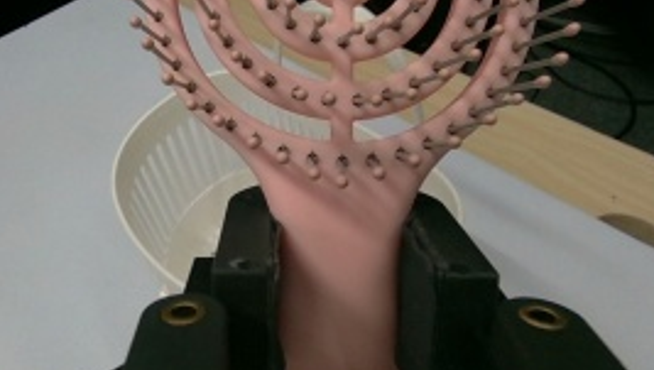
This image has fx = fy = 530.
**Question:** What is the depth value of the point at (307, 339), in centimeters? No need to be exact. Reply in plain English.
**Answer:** Measured from the camera, the point at (307, 339) is 9 centimeters away.

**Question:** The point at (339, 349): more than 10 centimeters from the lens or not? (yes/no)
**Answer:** no

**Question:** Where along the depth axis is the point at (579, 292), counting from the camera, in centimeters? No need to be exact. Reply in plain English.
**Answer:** From the viewpoint of this photo, the point at (579, 292) is 30 centimeters away.

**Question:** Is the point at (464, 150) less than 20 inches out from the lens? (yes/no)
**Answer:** yes

